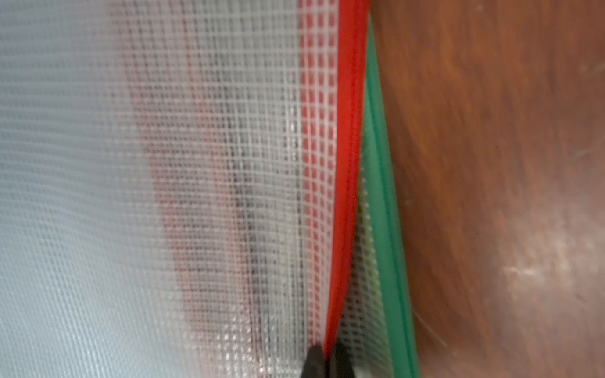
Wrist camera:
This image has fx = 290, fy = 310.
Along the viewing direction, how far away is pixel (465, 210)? 6.9 centimetres
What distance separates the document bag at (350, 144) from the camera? 7.2 centimetres
